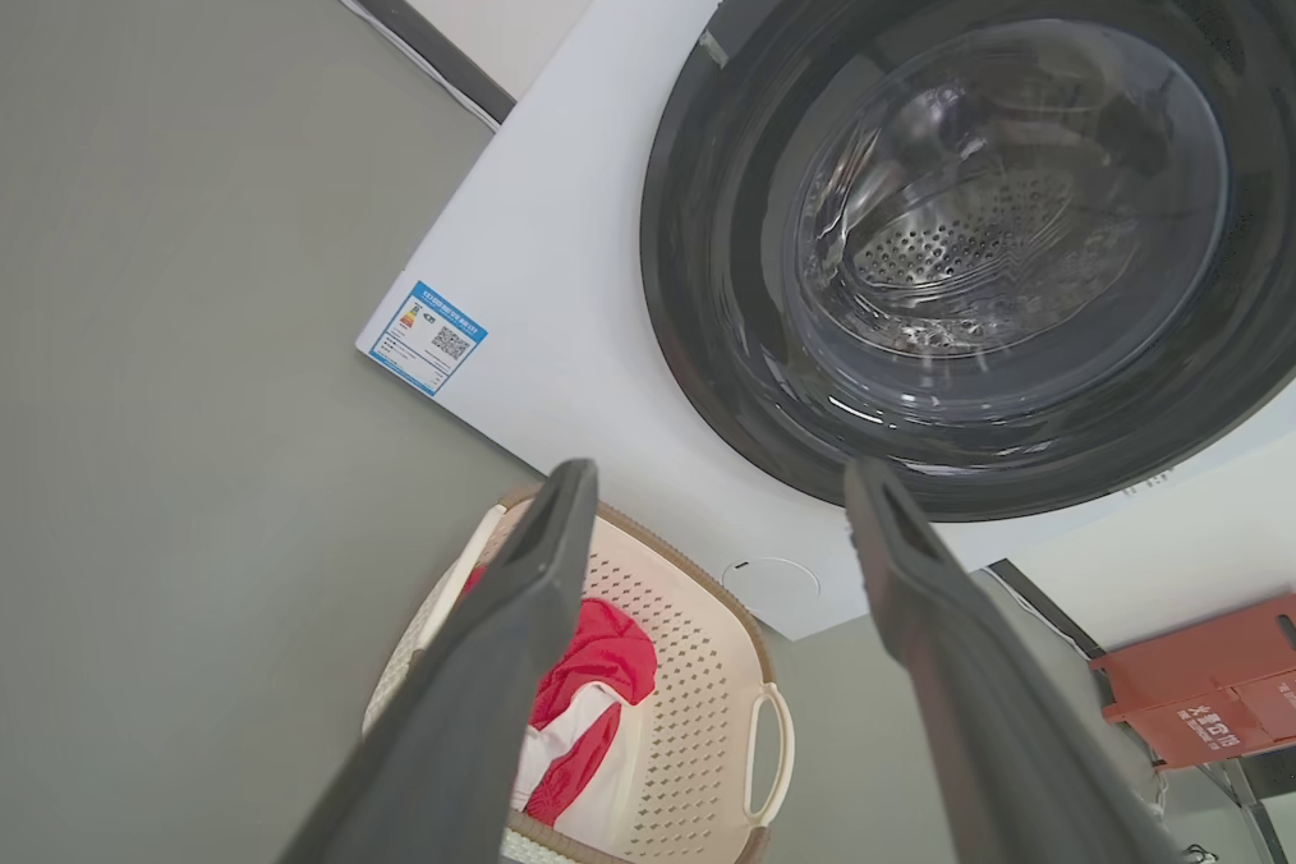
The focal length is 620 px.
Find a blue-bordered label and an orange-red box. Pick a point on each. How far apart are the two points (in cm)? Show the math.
Blue-bordered label: at (428, 341), depth ≈ 55.8 cm
Orange-red box: at (1240, 686), depth ≈ 124.4 cm
Difference in the image plane ≈ 149.2 cm
Depth difference = 124.4 − 55.8 = 68.6 cm
Total distance = √(difference in the image plane² + depth difference²) = √(149.2² + 68.6²) = 164.2 cm
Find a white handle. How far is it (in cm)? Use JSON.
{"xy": [768, 695], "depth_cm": 53.4}
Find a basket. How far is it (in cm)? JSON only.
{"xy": [684, 814], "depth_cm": 48.9}
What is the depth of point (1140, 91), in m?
0.374
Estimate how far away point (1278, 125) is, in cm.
34.9
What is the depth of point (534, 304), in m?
0.517
